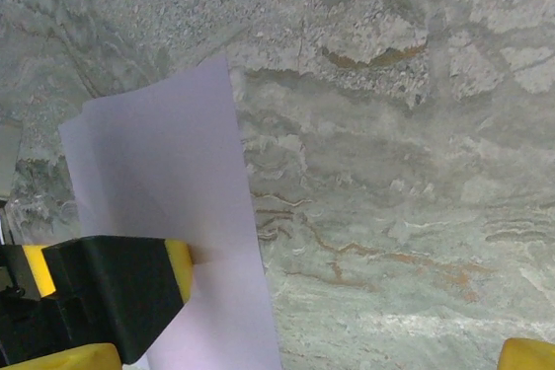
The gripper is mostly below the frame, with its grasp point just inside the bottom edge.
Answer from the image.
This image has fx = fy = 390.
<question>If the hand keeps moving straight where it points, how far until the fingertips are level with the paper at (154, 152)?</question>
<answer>About 0.150 meters.</answer>
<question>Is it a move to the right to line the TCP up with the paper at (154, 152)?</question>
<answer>No.</answer>
